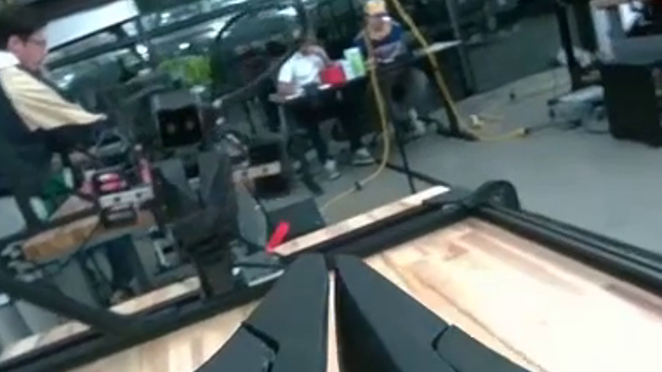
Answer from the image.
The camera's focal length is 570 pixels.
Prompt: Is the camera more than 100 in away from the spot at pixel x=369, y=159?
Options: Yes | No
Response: Yes

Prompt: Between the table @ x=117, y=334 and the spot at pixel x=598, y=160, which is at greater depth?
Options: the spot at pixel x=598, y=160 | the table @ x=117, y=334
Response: the spot at pixel x=598, y=160

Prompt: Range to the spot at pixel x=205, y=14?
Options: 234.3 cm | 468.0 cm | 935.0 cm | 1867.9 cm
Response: 468.0 cm

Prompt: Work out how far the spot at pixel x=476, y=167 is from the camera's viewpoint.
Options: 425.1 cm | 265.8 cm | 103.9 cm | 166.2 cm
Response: 425.1 cm

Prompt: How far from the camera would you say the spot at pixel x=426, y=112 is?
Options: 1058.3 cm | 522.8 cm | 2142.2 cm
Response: 522.8 cm

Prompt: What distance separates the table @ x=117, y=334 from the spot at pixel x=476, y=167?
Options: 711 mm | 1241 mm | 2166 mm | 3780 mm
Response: 3780 mm

